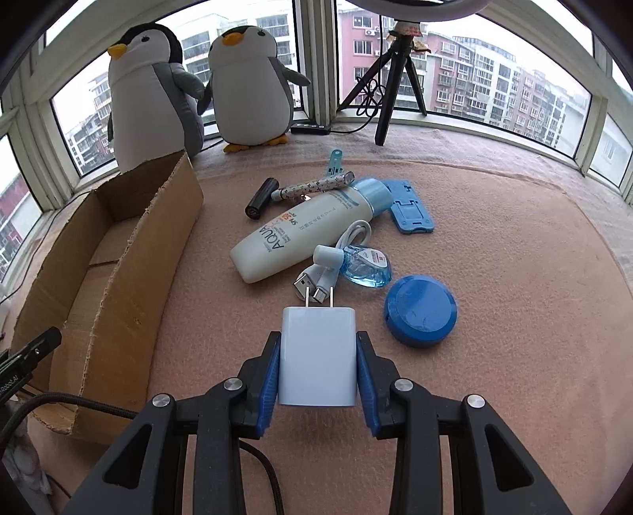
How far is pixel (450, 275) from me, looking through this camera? 17.4cm or so.
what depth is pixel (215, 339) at I'd say 15.2cm.
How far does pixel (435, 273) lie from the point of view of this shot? That's 17.6cm.
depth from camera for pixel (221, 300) I'd say 17.1cm.
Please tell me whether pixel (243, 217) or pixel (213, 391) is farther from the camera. I think pixel (243, 217).
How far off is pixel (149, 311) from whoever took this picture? I'd estimate 14.0cm.
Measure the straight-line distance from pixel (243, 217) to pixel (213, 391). 18.9cm or so.
